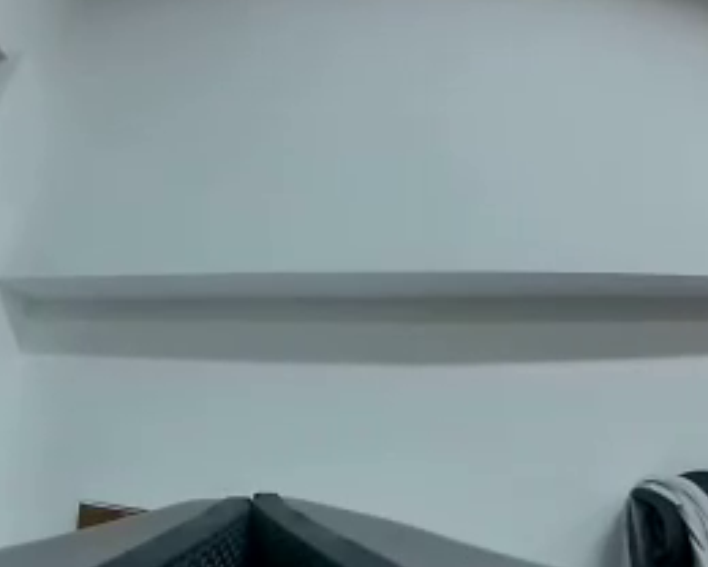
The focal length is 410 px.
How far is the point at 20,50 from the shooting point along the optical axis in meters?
0.844

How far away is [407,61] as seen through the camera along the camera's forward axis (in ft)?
3.471

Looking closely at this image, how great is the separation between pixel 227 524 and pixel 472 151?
97.4 cm

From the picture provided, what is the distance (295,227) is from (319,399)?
14.37 inches

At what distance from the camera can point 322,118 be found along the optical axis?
958 mm

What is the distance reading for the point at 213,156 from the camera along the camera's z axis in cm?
89.8

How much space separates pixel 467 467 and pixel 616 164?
31.09 inches

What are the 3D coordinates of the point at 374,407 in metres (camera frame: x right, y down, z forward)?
(0.048, 0.260, 0.859)

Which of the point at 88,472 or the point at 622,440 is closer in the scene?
the point at 88,472

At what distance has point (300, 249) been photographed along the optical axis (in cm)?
81.4

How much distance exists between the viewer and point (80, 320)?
2.872ft

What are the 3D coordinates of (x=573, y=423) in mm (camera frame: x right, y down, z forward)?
(493, 301, 874)

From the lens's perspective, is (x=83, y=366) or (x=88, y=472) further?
(x=83, y=366)

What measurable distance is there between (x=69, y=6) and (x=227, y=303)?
1.278 m

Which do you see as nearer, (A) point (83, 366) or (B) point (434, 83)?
(A) point (83, 366)

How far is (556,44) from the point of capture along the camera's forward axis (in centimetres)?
114.1

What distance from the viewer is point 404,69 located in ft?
3.426

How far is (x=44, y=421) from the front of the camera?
2.539ft

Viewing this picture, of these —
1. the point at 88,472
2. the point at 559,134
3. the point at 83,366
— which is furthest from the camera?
the point at 559,134

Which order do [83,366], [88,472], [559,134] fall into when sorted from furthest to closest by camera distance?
[559,134] → [83,366] → [88,472]

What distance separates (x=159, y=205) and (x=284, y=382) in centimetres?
48.6

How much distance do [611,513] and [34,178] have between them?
1617 millimetres

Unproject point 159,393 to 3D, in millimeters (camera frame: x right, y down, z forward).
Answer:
(-428, 251, 829)
